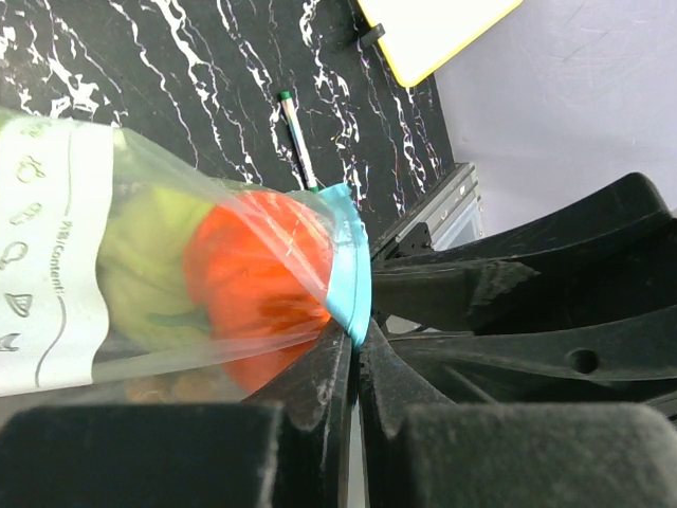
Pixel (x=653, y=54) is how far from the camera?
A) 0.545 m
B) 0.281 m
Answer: A)
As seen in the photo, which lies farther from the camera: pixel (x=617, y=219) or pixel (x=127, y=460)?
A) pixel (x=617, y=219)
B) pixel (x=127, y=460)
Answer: A)
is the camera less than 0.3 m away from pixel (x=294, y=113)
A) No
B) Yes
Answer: A)
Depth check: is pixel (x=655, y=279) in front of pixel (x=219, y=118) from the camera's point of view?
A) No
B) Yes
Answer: B)
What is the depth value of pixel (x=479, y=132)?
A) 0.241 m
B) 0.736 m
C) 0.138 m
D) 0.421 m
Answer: B)
